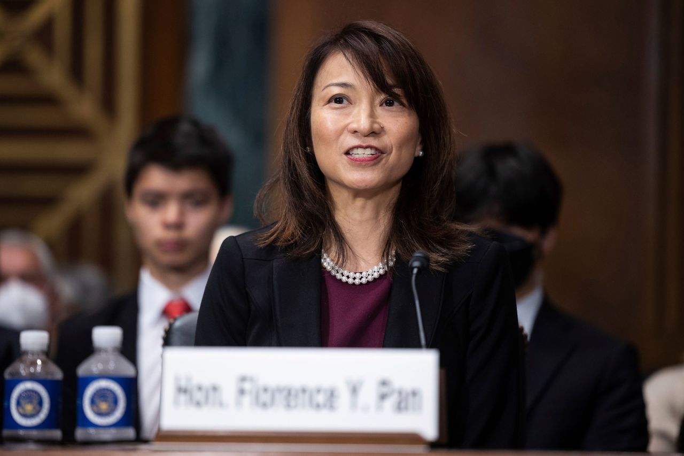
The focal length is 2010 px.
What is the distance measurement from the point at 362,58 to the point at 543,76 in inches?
265

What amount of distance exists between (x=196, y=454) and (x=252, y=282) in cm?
115

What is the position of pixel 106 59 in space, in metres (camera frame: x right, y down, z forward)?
(-1.37, -0.98, 11.72)

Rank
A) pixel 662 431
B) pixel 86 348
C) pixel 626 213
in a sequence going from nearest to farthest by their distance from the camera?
pixel 86 348 < pixel 662 431 < pixel 626 213

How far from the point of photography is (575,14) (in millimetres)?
10586

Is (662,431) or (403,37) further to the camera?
(662,431)

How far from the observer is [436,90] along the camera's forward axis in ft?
13.6

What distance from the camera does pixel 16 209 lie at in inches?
469

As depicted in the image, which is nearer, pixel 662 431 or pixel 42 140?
pixel 662 431

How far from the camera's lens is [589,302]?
407 inches

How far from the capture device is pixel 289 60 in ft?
35.7

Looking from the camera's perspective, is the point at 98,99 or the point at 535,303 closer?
the point at 535,303

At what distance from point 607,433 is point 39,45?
690 centimetres

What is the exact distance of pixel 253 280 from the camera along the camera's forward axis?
3.99m

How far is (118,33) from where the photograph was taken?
38.2 feet

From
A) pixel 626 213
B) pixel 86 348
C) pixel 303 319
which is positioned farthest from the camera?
pixel 626 213

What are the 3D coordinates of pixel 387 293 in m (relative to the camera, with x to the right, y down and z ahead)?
(0.09, 0.13, 4.00)

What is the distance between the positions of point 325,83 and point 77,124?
8.04 m

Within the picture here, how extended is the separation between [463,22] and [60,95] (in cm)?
259

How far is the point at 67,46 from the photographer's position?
11766 mm

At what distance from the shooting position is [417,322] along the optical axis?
12.7ft

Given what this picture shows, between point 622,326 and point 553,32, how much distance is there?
1588 mm

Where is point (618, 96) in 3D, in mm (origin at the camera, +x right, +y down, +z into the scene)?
(1436, -684, 10469)
